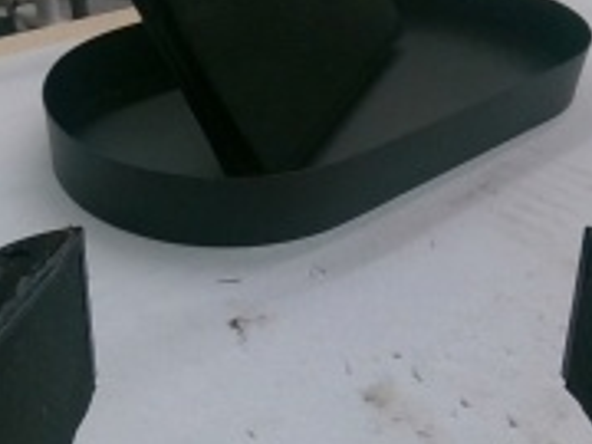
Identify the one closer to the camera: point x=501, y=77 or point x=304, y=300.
Point x=304, y=300
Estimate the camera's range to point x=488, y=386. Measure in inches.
Around 8.4 inches
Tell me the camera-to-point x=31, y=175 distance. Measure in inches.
Around 11.6 inches
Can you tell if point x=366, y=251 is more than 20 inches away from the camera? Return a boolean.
False
